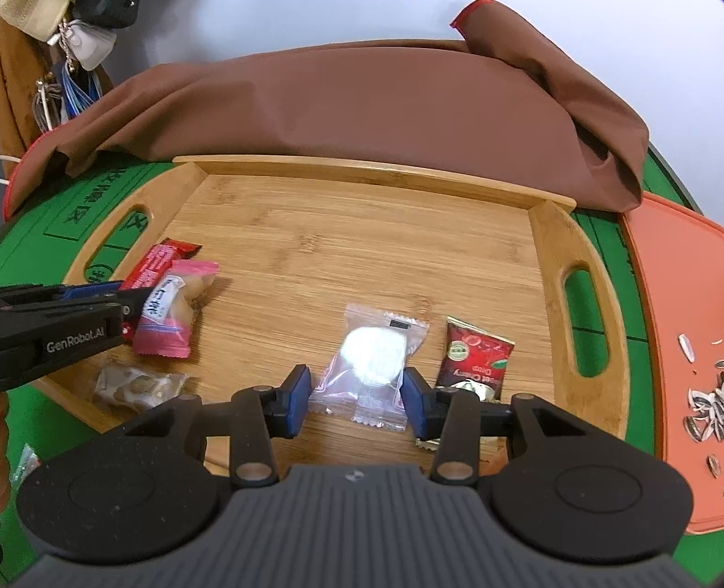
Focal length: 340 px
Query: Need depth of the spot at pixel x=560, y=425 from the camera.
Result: 7.3 cm.
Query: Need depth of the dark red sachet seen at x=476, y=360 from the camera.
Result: 16.6 cm.
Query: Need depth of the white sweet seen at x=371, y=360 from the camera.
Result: 14.6 cm.
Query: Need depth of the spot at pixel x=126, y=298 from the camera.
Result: 16.1 cm.
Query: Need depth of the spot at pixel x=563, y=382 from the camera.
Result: 16.5 cm.
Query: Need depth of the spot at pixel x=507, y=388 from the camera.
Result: 17.0 cm.
